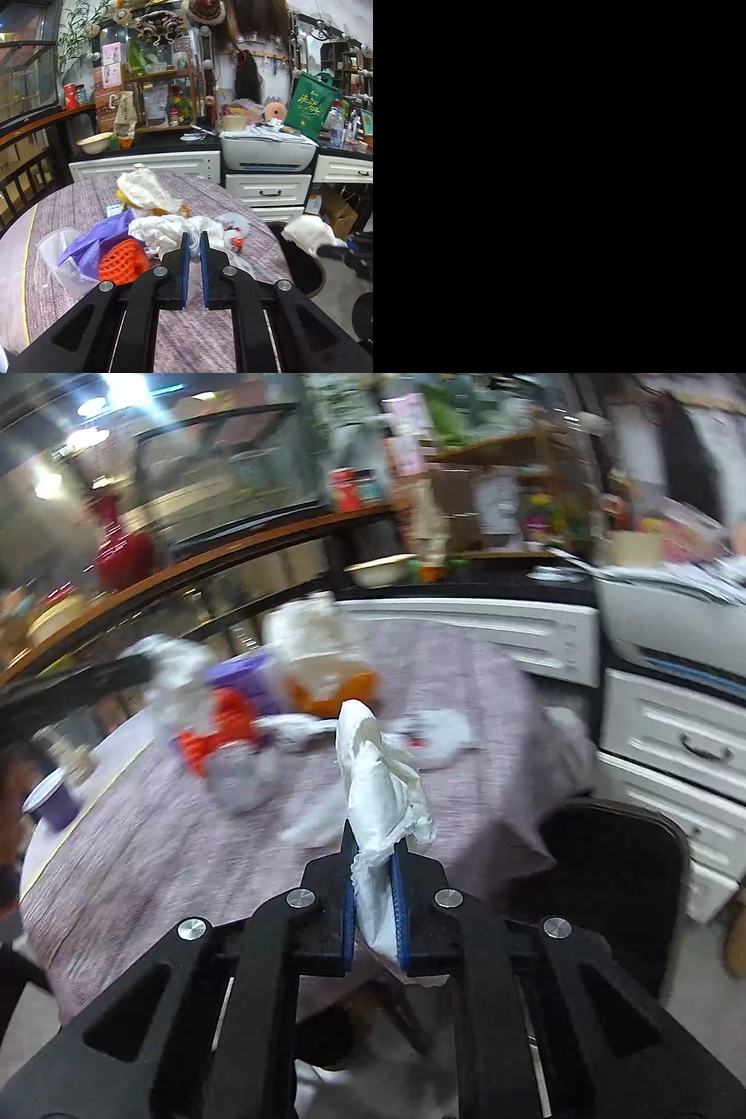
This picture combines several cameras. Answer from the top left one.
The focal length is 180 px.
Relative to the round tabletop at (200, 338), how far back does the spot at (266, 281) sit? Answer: 60 mm.
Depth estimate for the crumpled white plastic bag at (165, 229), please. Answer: 118 mm.
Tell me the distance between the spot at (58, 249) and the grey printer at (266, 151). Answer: 696 mm.
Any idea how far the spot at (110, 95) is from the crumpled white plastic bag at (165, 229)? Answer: 1013 mm.
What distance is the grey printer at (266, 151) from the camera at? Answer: 627 mm.
